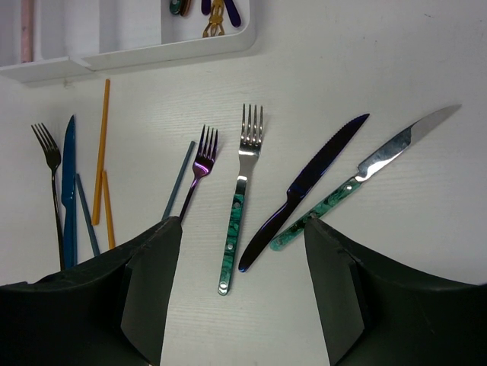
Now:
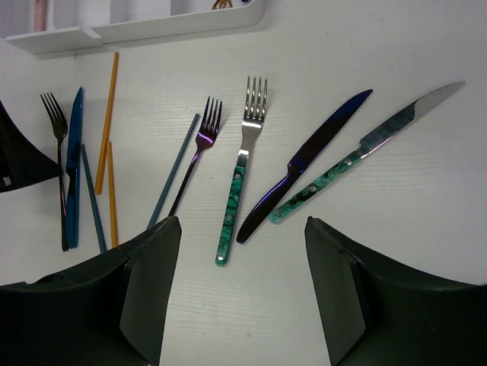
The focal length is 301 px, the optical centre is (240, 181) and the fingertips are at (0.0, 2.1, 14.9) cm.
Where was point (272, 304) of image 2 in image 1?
[277, 331]
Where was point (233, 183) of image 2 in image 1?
[233, 211]
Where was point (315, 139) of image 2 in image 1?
[313, 164]
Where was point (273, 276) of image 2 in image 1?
[277, 303]
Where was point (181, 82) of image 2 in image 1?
[175, 109]
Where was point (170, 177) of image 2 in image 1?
[169, 205]
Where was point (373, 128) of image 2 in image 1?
[371, 152]
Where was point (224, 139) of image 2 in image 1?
[221, 166]
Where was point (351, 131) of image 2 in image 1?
[350, 155]
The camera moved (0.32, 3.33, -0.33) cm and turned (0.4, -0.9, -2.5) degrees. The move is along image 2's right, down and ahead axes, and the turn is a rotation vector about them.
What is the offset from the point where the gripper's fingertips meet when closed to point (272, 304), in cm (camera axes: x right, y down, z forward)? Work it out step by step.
Same point in image 1: (277, 331)
Lens distortion: small
With the camera's turn undone = (277, 331) rotated by (-0.4, 0.9, 2.5) degrees = (275, 336)
Shift in y = 336 − 304 = 32 px
Pixels from centre = 336 − 181 = 155 px
Depth = (focal length × move down − pixels from centre × move ahead) / shift = (301 × 3.33 − 155 × (-0.33)) / 32 = (1002.33 − (-51.15)) / 32 = 1053.48 / 32 = 32.9 cm
Right of the camera = (x − centre x) × depth / focal length = (272 − 240) × 32.9 / 301 = 3.5 cm
Down from the camera = (y − centre y) × depth / focal length = (304 − 181) × 32.9 / 301 = 13.4 cm
Offset = (right, down, depth) − fingertips = (3.5, 13.4, 32.9) − (0.0, 2.1, 14.9) = (3.5, 11.3, 18.0) cm
Between the fingers? no
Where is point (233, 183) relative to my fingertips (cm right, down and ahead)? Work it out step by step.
Same point in image 1: (233, 211)
Lens distortion: small
With the camera's turn undone = (233, 211) rotated by (-0.4, 0.9, 2.5) degrees = (236, 213)
Shift in y = 213 − 183 = 30 px
Pixels from centre = 213 − 181 = 32 px
Depth = (focal length × move down − pixels from centre × move ahead) / shift = (301 × 3.33 − 32 × (-0.33)) / 30 = (1002.33 − (-10.56)) / 30 = 1012.89 / 30 = 33.8 cm
Right of the camera = (x − centre x) × depth / focal length = (233 − 240) × 33.8 / 301 = -0.8 cm
Down from the camera = (y − centre y) × depth / focal length = (183 − 181) × 33.8 / 301 = 0.2 cm
Offset = (right, down, depth) − fingertips = (-0.8, 0.2, 33.8) − (0.0, 2.1, 14.9) = (-0.8, -1.9, 18.9) cm
Between the fingers? no
